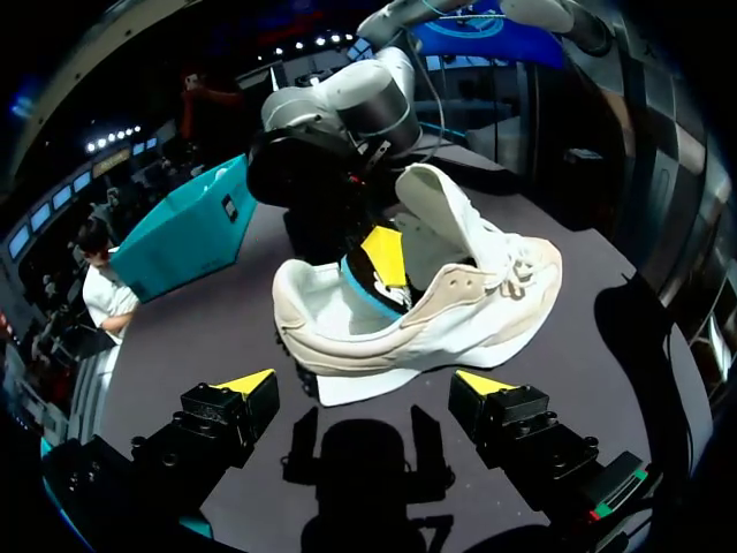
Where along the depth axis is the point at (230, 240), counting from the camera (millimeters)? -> 406 mm
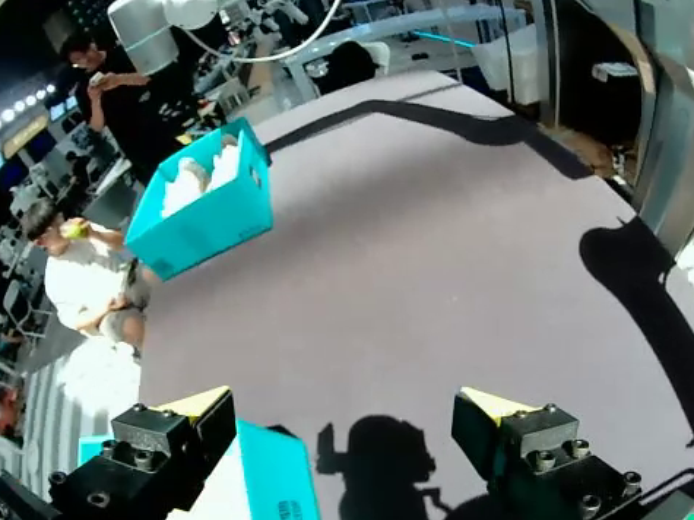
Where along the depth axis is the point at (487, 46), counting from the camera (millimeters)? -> 1720 mm
